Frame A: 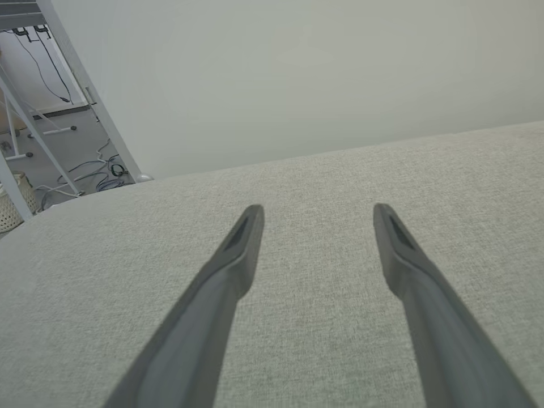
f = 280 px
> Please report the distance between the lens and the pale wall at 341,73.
around 19.9 in
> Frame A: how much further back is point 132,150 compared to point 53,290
around 16.9 in
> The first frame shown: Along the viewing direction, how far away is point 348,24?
around 17.8 in
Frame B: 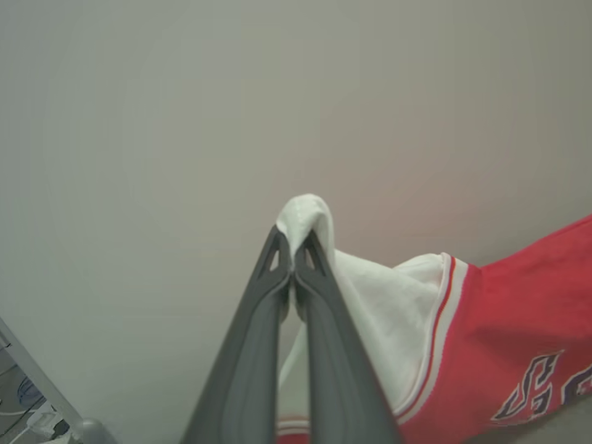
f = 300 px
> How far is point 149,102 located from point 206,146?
around 2.9 in
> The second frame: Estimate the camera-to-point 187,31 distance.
around 11.4 in
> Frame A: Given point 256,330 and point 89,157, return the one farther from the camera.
point 89,157
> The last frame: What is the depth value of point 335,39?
around 11.9 in
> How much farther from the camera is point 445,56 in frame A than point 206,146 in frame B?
5.2 in
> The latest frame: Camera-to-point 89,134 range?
around 12.3 in
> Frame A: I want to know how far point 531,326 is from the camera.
around 5.3 in
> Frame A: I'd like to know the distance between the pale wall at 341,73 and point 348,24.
around 3.3 in
